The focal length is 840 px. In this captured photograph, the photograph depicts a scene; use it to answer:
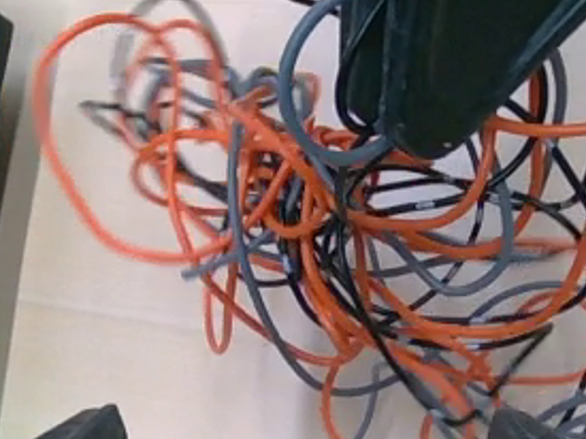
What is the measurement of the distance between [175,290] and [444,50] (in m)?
0.167

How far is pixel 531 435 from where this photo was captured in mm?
121

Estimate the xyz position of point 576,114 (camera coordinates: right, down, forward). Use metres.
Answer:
(0.080, -0.029, 0.237)

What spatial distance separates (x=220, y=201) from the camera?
26.0cm

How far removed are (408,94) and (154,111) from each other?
17.3 centimetres

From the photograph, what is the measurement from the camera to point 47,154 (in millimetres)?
280

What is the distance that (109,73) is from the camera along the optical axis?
0.280 meters

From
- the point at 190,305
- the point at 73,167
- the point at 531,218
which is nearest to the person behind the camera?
the point at 531,218

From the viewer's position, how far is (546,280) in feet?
0.751

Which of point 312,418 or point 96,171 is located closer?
point 312,418

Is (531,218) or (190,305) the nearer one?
(531,218)

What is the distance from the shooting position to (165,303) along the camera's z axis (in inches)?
10.18

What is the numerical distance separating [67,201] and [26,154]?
0.074 ft

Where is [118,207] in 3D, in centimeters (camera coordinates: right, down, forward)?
(-5.5, -0.3, 27.0)

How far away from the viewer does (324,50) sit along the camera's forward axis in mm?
261

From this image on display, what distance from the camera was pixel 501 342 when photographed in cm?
22.4

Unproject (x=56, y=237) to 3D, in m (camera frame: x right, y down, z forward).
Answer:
(-0.076, 0.006, 0.274)

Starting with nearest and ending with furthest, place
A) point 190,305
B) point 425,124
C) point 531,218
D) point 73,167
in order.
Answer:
point 425,124, point 531,218, point 190,305, point 73,167

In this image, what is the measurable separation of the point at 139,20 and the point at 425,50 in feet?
0.620

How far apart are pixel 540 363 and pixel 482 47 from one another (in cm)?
13.9

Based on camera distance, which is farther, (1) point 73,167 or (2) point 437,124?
(1) point 73,167

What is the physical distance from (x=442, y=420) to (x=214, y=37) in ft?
0.453

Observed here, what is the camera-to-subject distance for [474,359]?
0.219 metres
